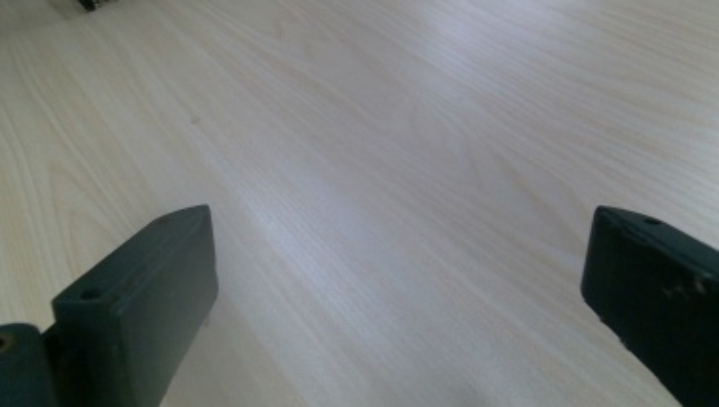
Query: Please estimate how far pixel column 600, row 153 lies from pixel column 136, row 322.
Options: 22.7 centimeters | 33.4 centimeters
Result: 22.7 centimeters
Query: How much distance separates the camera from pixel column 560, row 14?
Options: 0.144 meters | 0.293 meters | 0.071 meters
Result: 0.293 meters
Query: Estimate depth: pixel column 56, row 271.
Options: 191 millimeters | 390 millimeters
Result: 191 millimeters
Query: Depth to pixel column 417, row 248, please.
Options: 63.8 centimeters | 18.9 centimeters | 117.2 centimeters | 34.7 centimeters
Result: 18.9 centimeters
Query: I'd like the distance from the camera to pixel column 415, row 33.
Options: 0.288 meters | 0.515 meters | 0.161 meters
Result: 0.288 meters
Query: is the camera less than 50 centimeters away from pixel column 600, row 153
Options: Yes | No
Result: Yes
